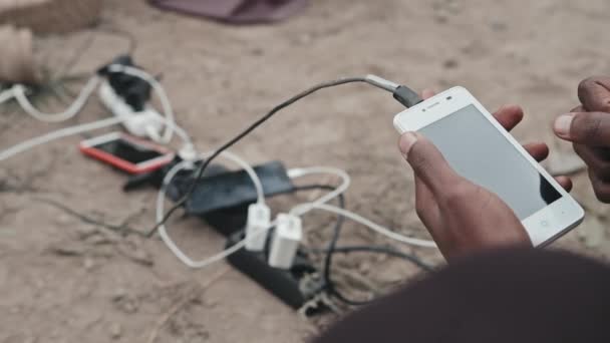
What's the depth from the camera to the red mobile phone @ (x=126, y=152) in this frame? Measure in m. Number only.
1.33

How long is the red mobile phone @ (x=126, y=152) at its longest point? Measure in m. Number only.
0.12

